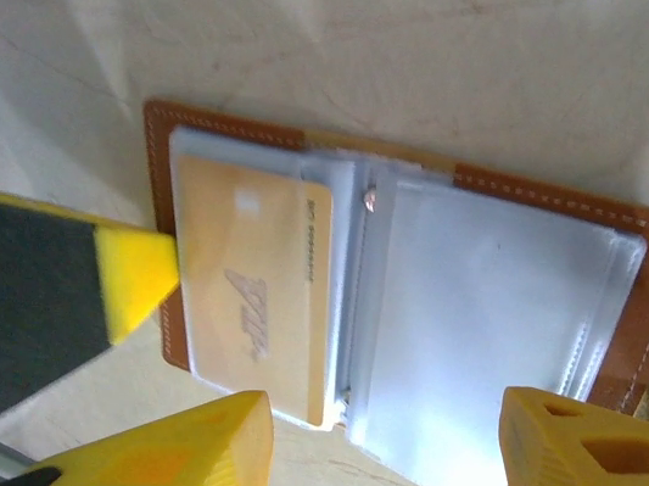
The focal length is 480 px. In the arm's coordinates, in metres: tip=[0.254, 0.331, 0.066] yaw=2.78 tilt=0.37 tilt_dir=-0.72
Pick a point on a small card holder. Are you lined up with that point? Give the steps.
Small card holder: pixel (481, 307)
Where the gripper would land: (438, 313)
Gap right in the image ≈ 0.012 m
Gap up in the image ≈ 0.003 m
Image right, in the arm's axes = (cos(yaw), sin(yaw)) = (cos(2.78), sin(2.78)) = (-0.935, 0.354)
Image up, in the arm's axes = (-sin(yaw), cos(yaw)) = (-0.354, -0.935)
Move = gap right · image right + gap up · image up = 0.012 · (-0.935, 0.354) + 0.003 · (-0.354, -0.935) = (-0.012, 0.001) m
Target = tip + move = (0.254, 0.331) + (-0.012, 0.001) = (0.242, 0.332) m
Distance to move = √((-0.012)² + 0.001²) = 0.012 m
Lined up (within 0.02 m)? 0.012 < 0.02, so yes
